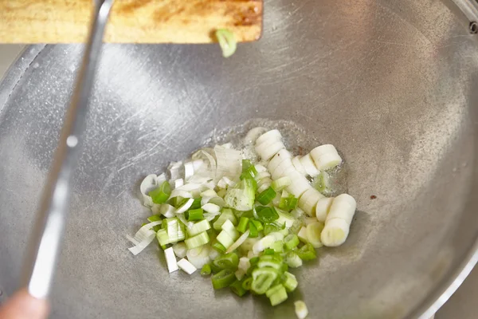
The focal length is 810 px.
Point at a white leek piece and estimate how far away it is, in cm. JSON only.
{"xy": [338, 221], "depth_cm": 58.4}
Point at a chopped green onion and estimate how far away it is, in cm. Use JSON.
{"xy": [241, 195], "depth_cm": 60.7}
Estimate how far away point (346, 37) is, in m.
0.64
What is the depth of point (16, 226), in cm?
56.4
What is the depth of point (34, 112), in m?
0.60
